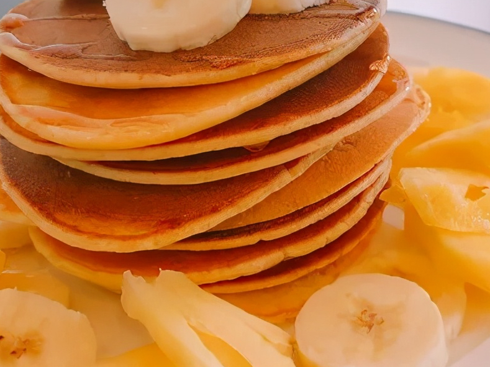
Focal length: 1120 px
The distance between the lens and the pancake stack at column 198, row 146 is 0.24 m.
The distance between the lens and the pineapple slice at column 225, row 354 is 0.23 m.
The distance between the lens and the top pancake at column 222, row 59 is 0.24 m.
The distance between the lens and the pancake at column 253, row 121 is 0.25 m.
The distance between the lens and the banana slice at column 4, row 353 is 0.24 m.
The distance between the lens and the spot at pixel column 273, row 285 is 0.27 m.
